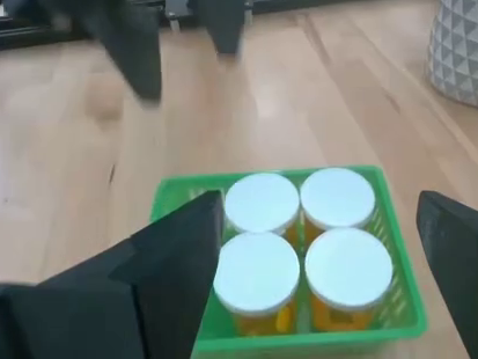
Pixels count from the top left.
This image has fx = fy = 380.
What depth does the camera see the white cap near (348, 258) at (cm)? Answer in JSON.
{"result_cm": 19.4}
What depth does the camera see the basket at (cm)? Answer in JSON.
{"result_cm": 19.3}
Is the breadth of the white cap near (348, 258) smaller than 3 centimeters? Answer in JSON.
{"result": false}
